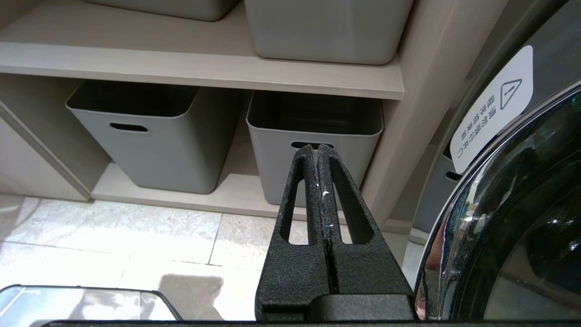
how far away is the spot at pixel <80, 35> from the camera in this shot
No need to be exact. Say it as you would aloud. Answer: twenty-one inches
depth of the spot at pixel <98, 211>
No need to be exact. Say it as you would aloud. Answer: thirty-two inches
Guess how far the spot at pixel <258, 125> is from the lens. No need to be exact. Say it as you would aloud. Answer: twenty-six inches
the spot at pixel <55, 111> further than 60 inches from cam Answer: no
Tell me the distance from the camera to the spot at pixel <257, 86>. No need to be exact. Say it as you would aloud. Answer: eighteen inches
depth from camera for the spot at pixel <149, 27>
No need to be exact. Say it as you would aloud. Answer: twenty-two inches
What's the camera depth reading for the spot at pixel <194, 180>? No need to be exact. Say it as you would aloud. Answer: twenty-nine inches
